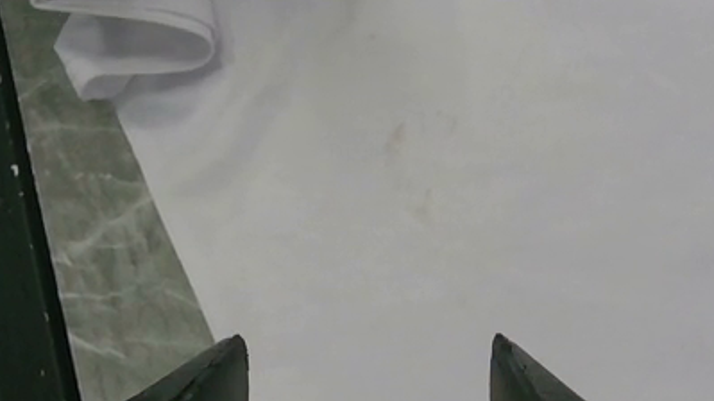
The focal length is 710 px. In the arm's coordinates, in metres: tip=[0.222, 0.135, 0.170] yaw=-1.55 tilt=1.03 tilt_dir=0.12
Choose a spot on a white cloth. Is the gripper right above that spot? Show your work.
White cloth: pixel (596, 102)
Going straight down, the gripper lands at: (442, 368)
Gap right in the picture ≈ 0.069 m
Gap up in the picture ≈ 0.116 m
Picture right, in the arm's axes = (cos(yaw), sin(yaw)) = (cos(-1.55), sin(-1.55)) = (0.021, -1.000)
Picture up, in the arm's axes = (-sin(yaw), cos(yaw)) = (1.000, 0.021)
Move = gap right × picture right + gap up × picture up = 0.069 × (0.021, -1.000) + 0.116 × (1.000, 0.021) = (0.117, -0.067) m
Goal = tip + move = (0.222, 0.135) + (0.117, -0.067) = (0.339, 0.068) m
Length of the move = √(0.117² + (-0.067)²) = 0.135 m
Lined up (within 0.02 m)? 0.135 ≥ 0.02, so no
